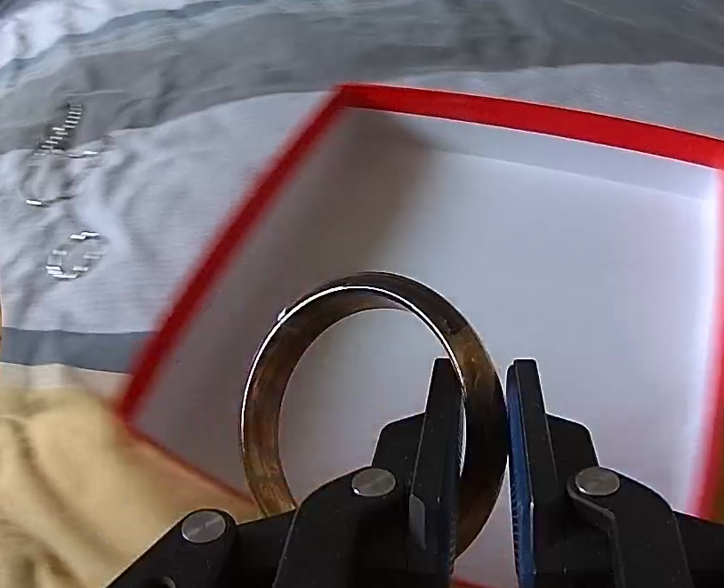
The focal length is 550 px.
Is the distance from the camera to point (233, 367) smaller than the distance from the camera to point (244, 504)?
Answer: Nope
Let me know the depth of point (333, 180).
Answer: Approximately 29.5 cm
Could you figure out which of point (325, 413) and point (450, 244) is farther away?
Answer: Point (450, 244)
